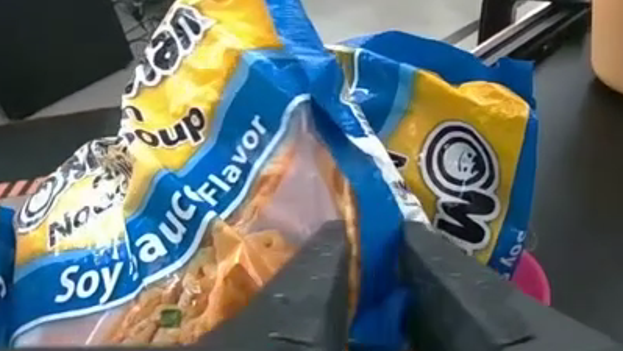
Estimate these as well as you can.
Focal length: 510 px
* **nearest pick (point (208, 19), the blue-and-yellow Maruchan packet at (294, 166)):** the blue-and-yellow Maruchan packet at (294, 166)
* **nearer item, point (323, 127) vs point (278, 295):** point (278, 295)
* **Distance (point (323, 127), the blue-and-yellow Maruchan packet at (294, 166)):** 10 millimeters
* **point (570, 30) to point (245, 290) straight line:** 356 millimeters
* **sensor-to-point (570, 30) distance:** 363 millimeters
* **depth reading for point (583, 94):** 305 millimeters
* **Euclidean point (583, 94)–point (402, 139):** 232 millimeters
